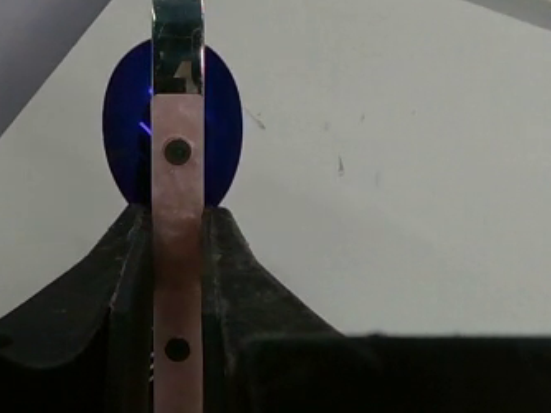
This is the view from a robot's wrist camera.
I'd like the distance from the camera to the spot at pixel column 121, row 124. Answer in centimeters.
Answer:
~14 centimeters
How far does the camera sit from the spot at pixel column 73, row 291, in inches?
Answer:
~4 inches
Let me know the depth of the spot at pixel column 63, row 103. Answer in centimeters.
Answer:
~37 centimeters
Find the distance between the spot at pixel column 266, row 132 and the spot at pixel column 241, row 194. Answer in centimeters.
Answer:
~4 centimeters
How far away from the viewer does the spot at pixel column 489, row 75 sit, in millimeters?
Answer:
~372 millimeters
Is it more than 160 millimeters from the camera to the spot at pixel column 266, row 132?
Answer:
Yes
